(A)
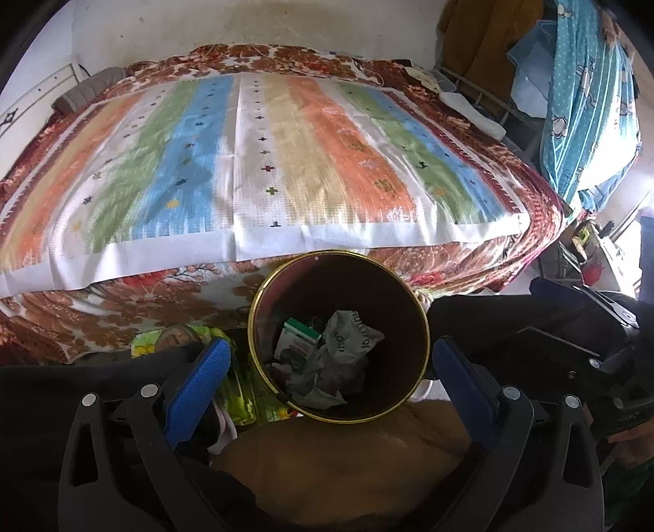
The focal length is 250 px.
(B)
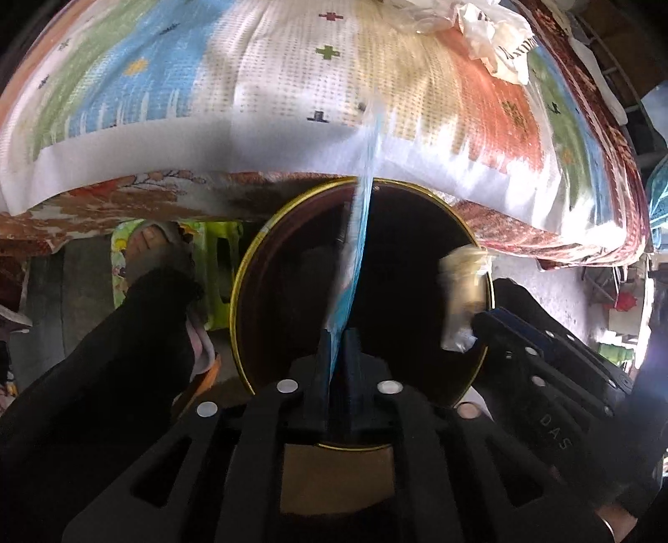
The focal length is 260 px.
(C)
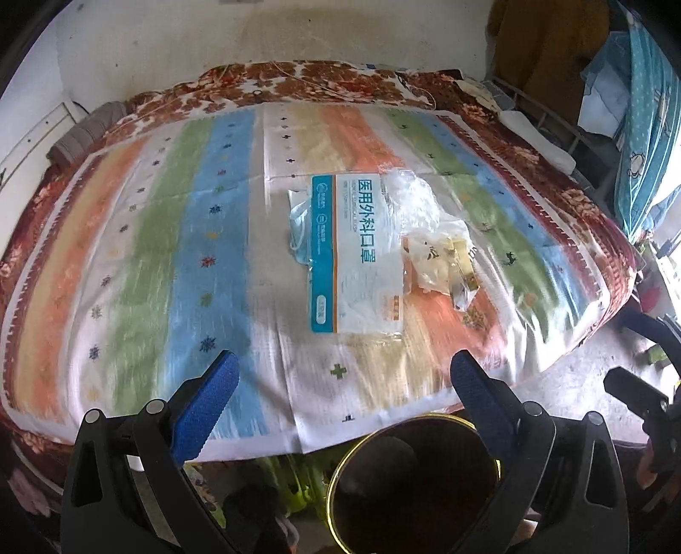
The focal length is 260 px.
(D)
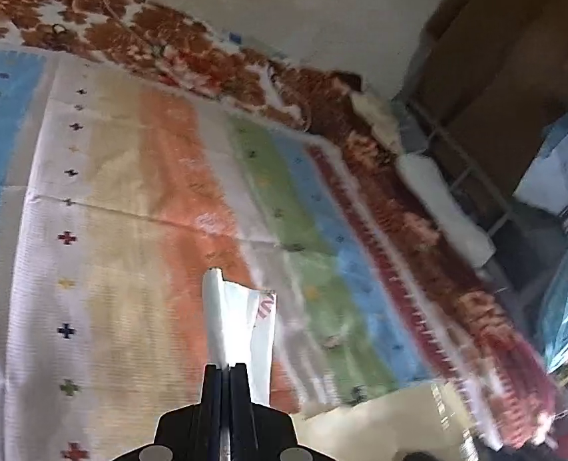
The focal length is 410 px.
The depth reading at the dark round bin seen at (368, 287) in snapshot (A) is 42 centimetres.
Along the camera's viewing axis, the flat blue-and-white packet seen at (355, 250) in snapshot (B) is 12 centimetres out.
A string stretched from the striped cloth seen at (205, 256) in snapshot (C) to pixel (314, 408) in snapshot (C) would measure 25 centimetres.
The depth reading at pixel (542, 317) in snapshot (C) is 34 centimetres.
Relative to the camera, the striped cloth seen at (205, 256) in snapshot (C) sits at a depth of 33 centimetres.
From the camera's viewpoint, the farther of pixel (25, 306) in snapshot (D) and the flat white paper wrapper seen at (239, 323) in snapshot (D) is pixel (25, 306) in snapshot (D).
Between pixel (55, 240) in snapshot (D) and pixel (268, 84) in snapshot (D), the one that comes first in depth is pixel (55, 240) in snapshot (D).
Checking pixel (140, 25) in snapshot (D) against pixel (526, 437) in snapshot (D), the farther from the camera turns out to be pixel (140, 25) in snapshot (D).
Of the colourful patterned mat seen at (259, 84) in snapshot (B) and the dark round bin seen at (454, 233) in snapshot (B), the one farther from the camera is the dark round bin.
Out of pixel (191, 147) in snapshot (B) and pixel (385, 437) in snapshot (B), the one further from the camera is pixel (191, 147) in snapshot (B).
